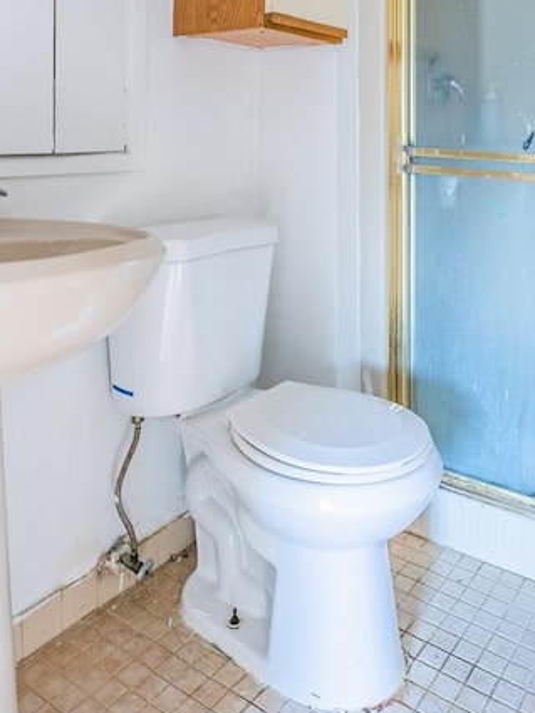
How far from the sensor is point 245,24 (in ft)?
4.83

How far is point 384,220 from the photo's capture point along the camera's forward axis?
1.85 metres

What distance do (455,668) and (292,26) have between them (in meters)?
1.40

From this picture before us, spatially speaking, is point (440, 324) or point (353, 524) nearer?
point (353, 524)

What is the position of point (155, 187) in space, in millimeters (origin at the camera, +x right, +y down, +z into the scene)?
(-268, -412, 1690)

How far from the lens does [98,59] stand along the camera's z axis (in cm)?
149

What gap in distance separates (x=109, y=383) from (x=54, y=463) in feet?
0.64

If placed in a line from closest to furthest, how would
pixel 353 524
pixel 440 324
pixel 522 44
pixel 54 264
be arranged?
pixel 54 264
pixel 353 524
pixel 522 44
pixel 440 324

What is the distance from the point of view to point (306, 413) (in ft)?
4.95

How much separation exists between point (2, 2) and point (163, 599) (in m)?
1.33

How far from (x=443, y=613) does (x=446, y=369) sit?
1.86 feet

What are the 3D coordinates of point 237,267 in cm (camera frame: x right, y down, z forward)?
(-7, -21, 164)

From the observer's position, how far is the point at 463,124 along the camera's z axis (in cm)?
169

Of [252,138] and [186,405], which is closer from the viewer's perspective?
[186,405]

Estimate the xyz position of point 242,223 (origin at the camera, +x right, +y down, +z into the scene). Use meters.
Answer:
(-0.06, -0.32, 1.66)

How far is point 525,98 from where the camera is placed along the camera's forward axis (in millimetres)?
1566

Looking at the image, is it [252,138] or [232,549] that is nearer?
[232,549]

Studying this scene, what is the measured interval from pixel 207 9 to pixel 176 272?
0.62m

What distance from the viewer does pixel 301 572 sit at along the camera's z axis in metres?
1.44

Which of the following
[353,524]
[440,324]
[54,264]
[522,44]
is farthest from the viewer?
[440,324]

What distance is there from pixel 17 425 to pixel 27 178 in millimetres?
499

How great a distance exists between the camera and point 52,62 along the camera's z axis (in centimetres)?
141

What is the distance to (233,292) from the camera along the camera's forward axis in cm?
165
